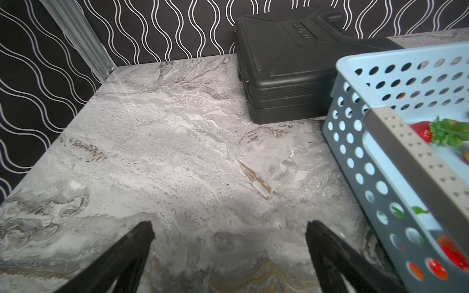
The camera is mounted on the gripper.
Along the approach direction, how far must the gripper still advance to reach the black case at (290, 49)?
17.6 centimeters
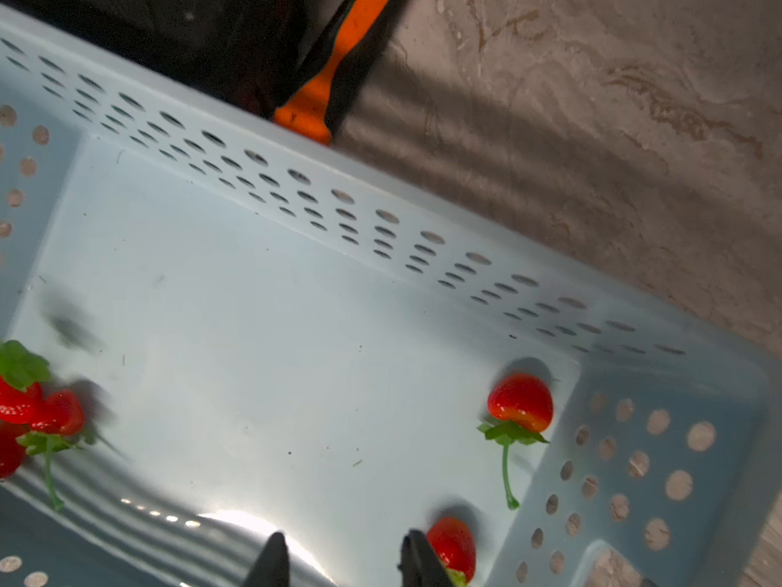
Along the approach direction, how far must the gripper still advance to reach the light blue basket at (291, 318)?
11.0 centimeters
